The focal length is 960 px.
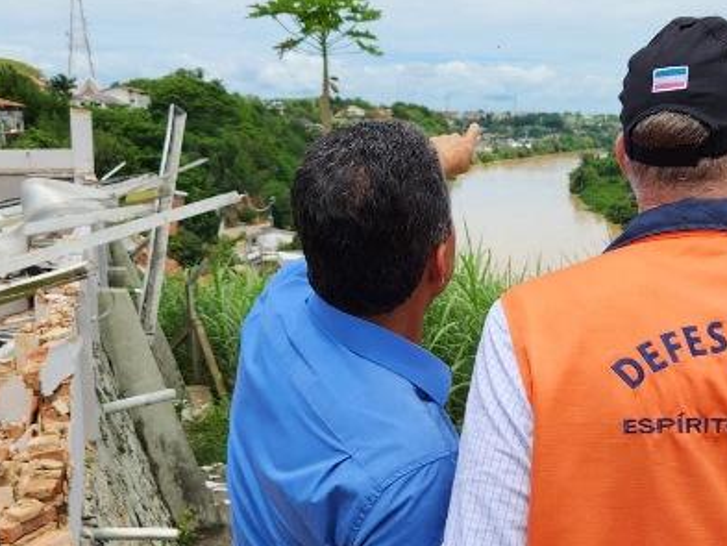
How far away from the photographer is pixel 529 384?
111 cm

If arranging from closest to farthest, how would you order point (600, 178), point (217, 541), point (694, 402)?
1. point (694, 402)
2. point (217, 541)
3. point (600, 178)

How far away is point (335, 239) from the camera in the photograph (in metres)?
1.30

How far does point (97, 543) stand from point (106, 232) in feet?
9.08

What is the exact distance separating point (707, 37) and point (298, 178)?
586 millimetres

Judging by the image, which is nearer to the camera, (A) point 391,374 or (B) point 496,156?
(A) point 391,374

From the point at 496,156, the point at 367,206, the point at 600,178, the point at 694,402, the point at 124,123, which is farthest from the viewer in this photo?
the point at 496,156

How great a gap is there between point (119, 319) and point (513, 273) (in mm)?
2795

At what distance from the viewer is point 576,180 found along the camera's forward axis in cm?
6412

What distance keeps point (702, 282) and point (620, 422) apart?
0.20m

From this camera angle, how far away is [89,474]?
3344 mm

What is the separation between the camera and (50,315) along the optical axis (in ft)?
15.6

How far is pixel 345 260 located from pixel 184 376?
8.03 meters

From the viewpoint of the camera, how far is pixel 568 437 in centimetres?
109

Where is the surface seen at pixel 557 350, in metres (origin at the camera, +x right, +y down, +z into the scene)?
(0.23, 0.09, 1.10)

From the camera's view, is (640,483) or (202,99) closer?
(640,483)

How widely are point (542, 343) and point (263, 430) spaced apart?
0.46 meters

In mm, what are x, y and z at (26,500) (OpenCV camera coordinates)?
(-914, 629, 2816)

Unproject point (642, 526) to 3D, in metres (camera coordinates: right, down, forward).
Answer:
(0.32, 0.30, 1.08)

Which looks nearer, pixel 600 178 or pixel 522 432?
pixel 522 432

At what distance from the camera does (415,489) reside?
1.19m

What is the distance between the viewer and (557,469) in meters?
1.10

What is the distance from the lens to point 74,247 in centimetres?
515
